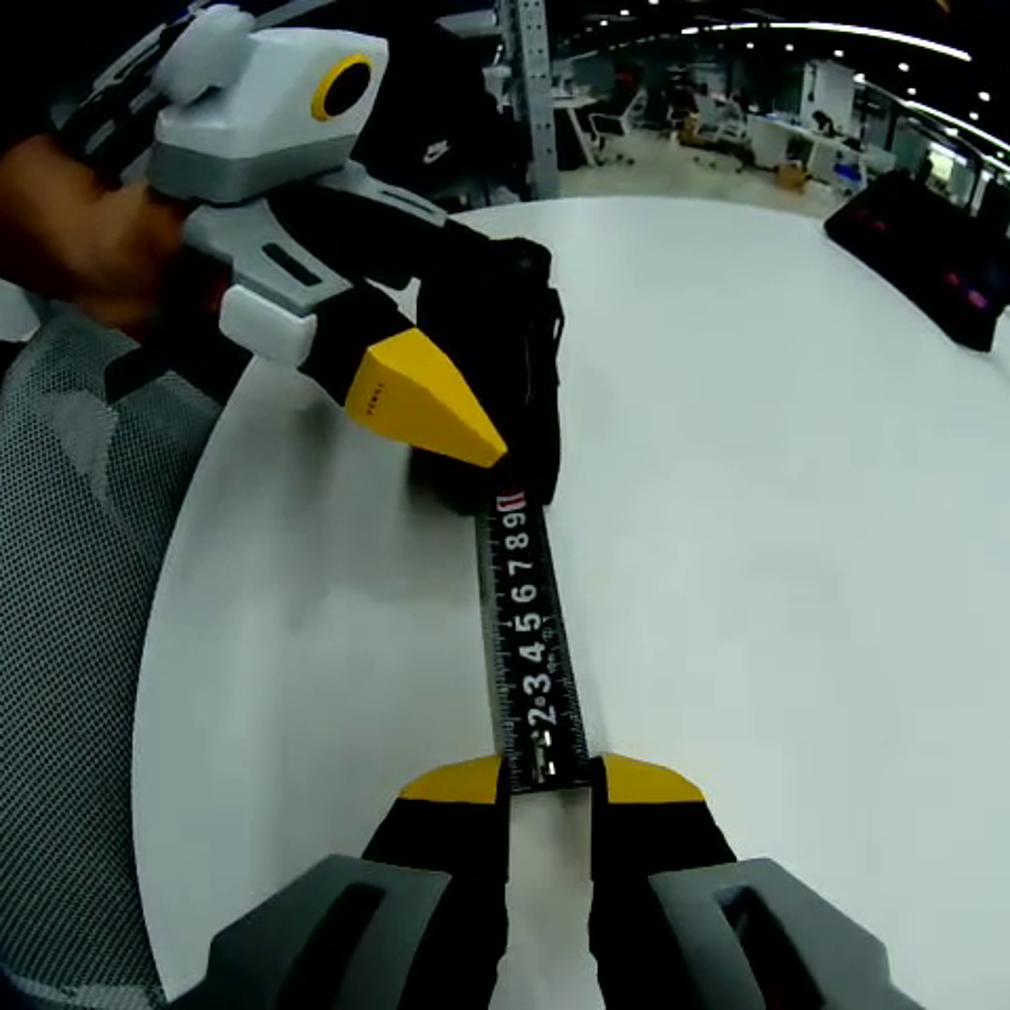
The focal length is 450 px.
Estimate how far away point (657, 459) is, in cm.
18.4
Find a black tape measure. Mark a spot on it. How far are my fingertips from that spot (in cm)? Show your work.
Where the fingertips would meet: pixel (564, 740), depth ≈ 12.5 cm
Black tape measure: pixel (539, 726), depth ≈ 11.2 cm
Forward = object depth - fingertip depth = 11.2 - 12.5 = -1.3 cm
Right of the fingertips ≈ -0.7 cm
Down from the fingertips ≈ -1.1 cm
Straight-line distance = √(forward² + right² + down²) = √((-1.3)² + (-0.7)² + (-1.1)²) = 1.8 cm
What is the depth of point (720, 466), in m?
0.18
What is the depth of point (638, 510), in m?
0.17
